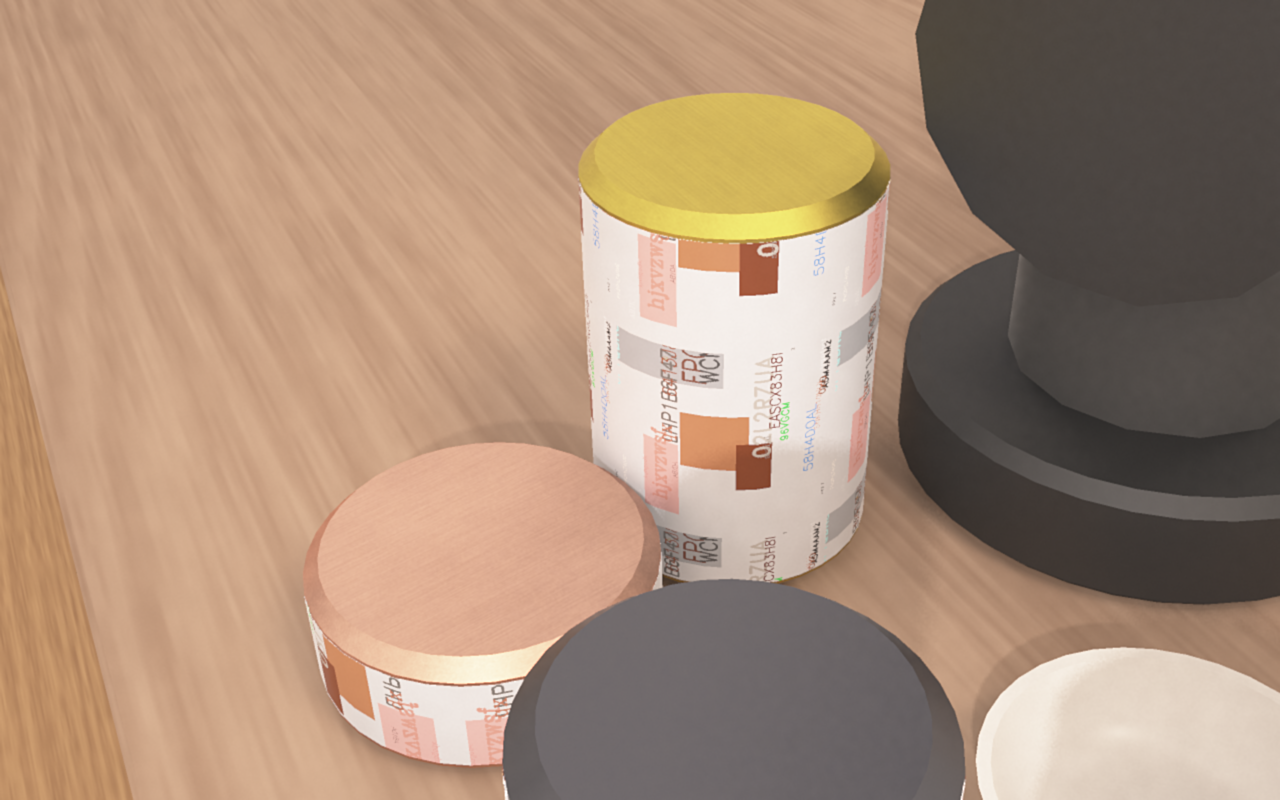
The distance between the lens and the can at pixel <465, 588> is 328mm.
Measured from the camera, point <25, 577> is 1443mm away.
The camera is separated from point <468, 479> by 360mm.
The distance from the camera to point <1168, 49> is 300mm.
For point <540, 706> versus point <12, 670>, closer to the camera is point <540, 706>.
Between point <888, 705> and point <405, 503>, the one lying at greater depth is point <405, 503>.
